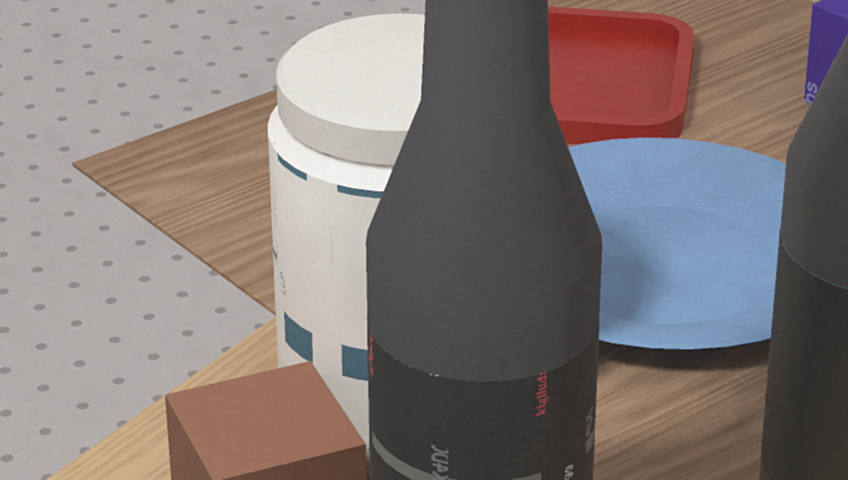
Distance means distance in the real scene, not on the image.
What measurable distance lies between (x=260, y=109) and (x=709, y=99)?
17.9 cm

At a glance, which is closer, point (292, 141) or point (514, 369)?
point (514, 369)

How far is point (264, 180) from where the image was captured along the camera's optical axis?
0.913 m

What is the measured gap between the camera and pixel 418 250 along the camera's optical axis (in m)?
0.592

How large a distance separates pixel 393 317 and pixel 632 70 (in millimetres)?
399

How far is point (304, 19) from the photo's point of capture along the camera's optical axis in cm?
253.5

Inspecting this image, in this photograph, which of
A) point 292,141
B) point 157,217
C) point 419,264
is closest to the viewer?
point 419,264

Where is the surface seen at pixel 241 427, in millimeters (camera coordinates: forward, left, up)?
(702, 53, -54)

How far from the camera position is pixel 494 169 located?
22.92 inches

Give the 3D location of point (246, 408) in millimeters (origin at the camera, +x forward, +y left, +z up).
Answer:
(710, 52, -49)

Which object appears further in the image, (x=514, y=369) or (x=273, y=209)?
(x=273, y=209)

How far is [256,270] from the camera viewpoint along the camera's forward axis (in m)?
0.858

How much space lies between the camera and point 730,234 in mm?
870

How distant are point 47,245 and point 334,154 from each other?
1.490 m

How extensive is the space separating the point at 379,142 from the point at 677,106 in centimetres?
27.7

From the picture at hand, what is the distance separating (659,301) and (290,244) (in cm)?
16.6

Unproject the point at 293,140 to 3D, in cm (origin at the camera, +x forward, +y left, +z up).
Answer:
(70.8, 3.8, 2.9)

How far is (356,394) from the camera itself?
731 millimetres

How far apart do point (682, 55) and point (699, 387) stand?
0.219m

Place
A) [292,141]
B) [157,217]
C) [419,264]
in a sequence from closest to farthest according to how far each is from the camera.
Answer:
[419,264], [292,141], [157,217]

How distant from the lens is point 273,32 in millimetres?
2509

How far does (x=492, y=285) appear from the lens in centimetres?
58.8
